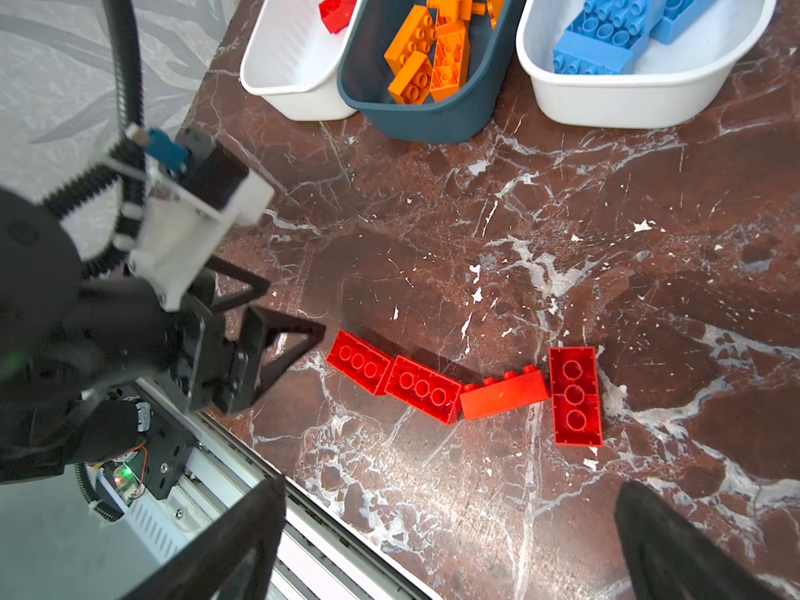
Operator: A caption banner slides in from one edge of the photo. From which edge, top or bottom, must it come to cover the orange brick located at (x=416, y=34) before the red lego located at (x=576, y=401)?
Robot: top
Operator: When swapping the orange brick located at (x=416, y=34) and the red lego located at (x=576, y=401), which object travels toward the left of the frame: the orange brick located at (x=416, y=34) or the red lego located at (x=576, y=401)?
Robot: the red lego
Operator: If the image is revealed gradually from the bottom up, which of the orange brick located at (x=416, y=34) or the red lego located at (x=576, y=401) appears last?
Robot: the orange brick
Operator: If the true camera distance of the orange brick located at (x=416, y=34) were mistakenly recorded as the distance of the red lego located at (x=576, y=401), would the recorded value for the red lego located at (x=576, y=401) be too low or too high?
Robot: too high
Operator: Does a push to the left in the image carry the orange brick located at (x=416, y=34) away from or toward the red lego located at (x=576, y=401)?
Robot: away from
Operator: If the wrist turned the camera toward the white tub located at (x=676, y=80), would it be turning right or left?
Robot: right
